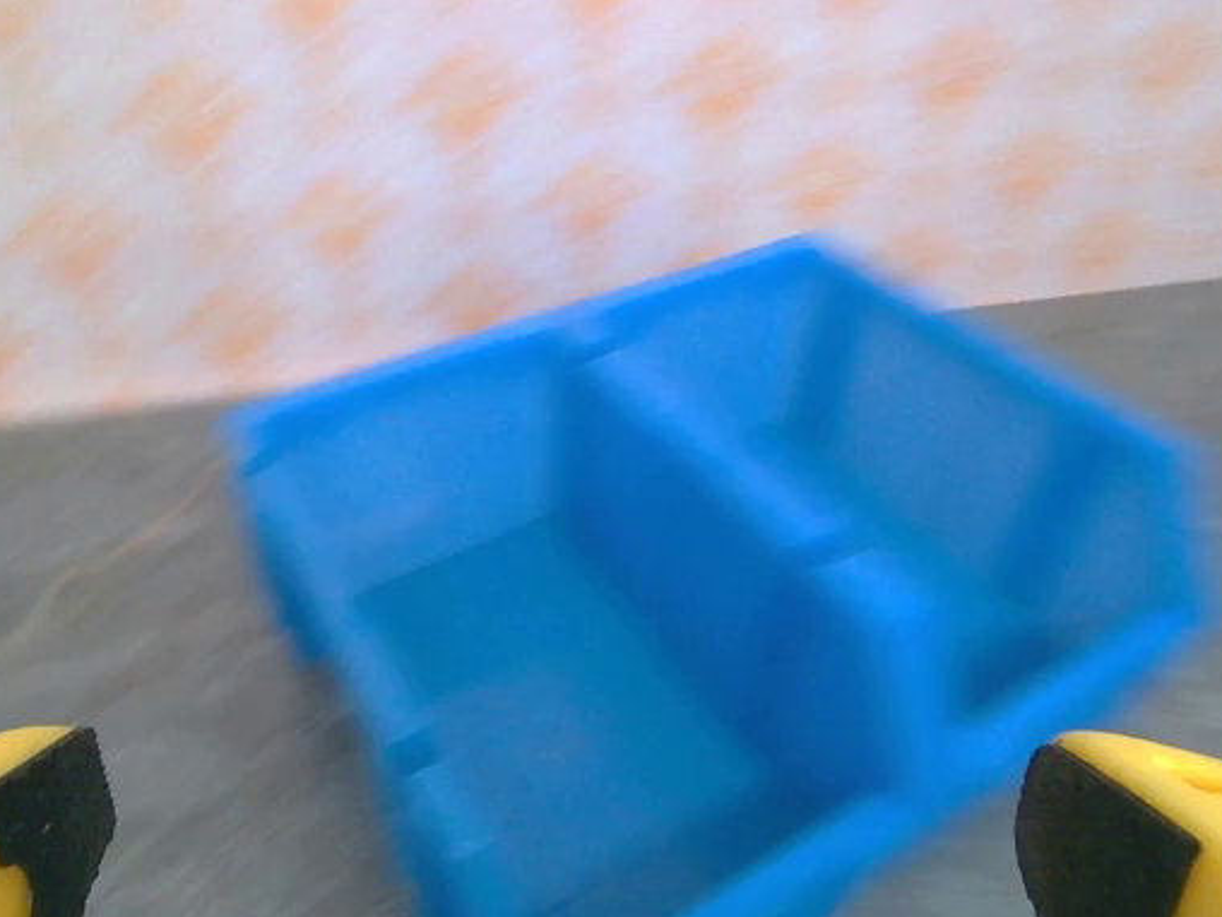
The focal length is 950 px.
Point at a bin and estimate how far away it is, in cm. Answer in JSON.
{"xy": [518, 345], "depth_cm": 40.5}
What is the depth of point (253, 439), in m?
0.350
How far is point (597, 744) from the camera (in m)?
0.374
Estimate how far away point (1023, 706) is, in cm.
32.5
